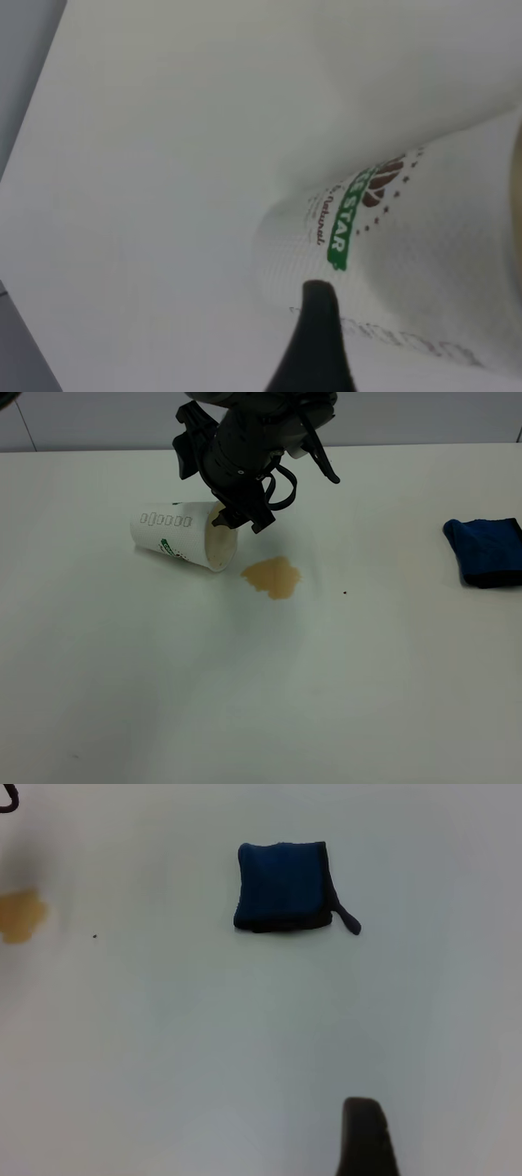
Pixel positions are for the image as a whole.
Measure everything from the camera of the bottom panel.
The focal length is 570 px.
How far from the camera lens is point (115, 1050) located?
518 millimetres

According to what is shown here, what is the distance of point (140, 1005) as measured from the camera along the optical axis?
0.542 meters

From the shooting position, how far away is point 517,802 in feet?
2.232

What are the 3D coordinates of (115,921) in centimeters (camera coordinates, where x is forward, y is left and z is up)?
(59.7, 15.3, 6.1)

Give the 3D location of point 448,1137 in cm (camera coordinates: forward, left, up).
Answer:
(47.0, -15.5, -13.0)

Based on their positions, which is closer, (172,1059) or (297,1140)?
(297,1140)

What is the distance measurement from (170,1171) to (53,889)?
0.336 m

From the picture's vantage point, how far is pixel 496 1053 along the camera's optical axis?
20.03 inches

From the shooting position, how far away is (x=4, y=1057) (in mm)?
516

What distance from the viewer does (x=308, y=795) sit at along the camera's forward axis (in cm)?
69.4

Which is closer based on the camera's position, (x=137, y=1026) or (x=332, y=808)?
(x=137, y=1026)

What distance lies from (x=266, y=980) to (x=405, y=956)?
140 millimetres

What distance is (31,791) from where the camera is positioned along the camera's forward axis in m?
0.707

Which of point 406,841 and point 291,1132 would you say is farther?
point 406,841

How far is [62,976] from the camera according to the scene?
561mm

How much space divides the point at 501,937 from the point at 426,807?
7.83 inches

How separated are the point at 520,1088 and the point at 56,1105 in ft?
1.309

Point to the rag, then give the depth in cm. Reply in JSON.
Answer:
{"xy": [281, 886], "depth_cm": 59.8}
